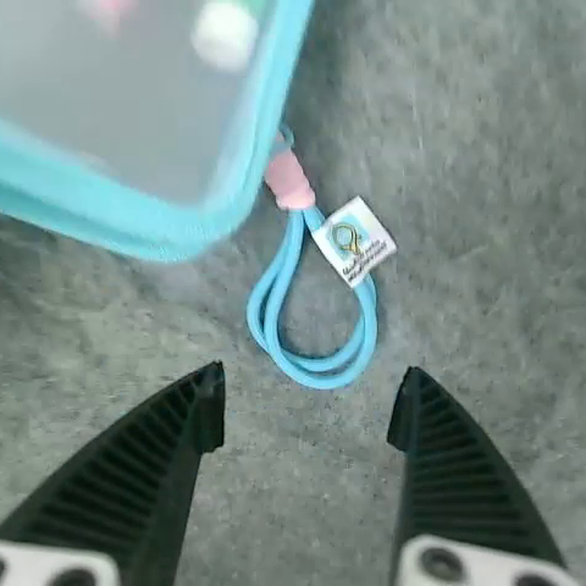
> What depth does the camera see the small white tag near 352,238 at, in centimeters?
23.9
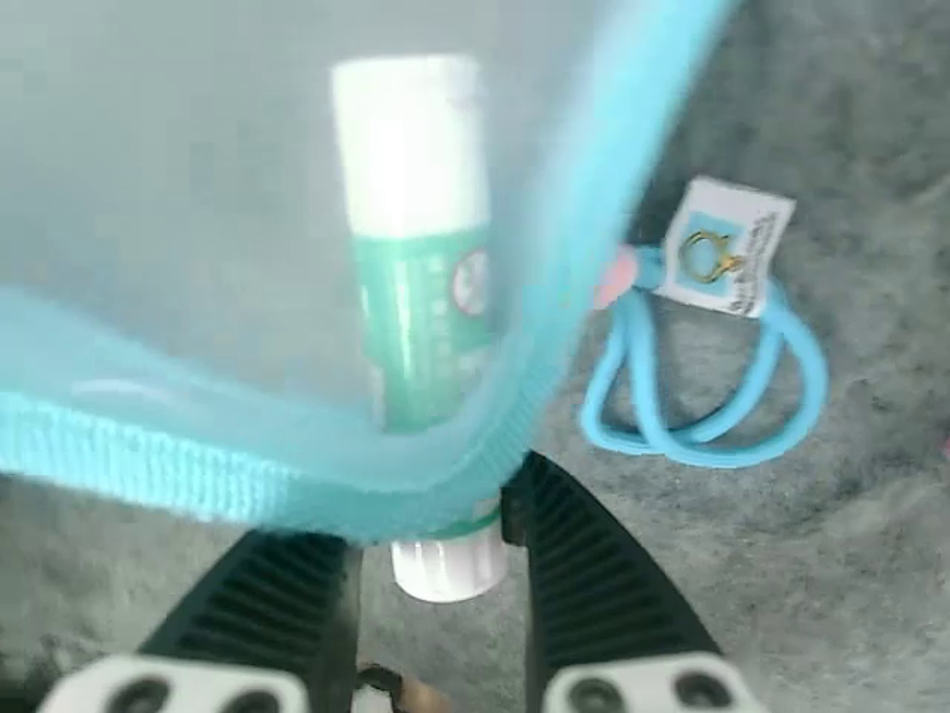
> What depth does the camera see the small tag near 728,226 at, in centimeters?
16.5
